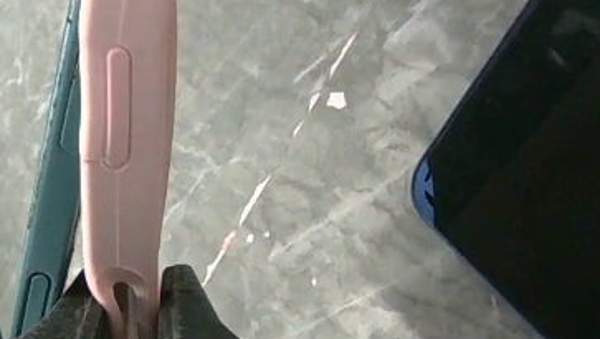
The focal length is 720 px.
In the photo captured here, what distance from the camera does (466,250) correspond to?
0.194 metres

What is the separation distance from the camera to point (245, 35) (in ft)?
0.937

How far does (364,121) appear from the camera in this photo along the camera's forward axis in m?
0.236

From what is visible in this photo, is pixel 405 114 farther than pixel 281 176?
No

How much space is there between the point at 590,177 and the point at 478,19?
0.059m

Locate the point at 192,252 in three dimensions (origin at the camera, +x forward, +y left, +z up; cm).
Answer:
(28.9, 4.4, -3.4)

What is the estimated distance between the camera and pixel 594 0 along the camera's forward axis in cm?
18.1

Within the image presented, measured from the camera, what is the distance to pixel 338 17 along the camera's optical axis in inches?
9.88

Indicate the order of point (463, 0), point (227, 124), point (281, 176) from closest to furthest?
point (463, 0), point (281, 176), point (227, 124)

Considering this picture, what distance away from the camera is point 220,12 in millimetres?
299

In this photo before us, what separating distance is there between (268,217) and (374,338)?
0.203ft

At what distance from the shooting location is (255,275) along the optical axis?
26.0cm

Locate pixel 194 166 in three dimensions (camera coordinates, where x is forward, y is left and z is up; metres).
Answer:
(0.298, 0.045, 0.001)

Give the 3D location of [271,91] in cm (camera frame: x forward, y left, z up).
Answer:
(27.0, 1.1, 2.9)

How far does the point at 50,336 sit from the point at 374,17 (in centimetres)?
17.1

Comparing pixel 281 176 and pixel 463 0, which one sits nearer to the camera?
pixel 463 0

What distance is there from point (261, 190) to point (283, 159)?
15 millimetres

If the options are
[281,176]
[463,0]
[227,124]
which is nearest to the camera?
[463,0]

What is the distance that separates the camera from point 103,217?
0.340 feet

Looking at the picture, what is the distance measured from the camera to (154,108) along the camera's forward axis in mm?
98

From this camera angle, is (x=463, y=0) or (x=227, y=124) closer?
(x=463, y=0)

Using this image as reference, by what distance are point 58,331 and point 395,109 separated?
150 mm

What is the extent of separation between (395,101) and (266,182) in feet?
0.198
